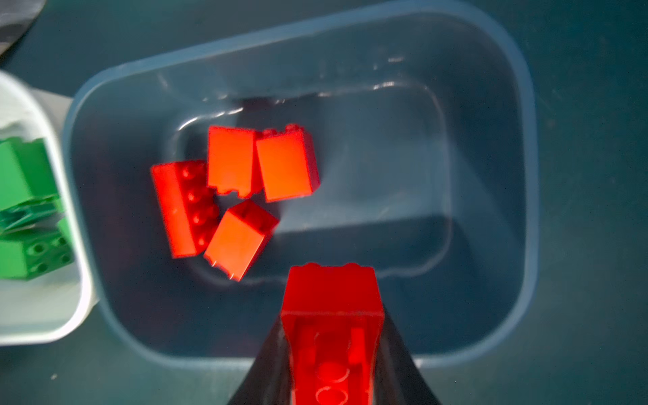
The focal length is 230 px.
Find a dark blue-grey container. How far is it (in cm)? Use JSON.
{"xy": [403, 80], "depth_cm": 15.3}
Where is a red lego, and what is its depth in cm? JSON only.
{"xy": [331, 309], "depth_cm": 6.7}
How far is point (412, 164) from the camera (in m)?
0.161
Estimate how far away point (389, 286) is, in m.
0.165
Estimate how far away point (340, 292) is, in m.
0.072
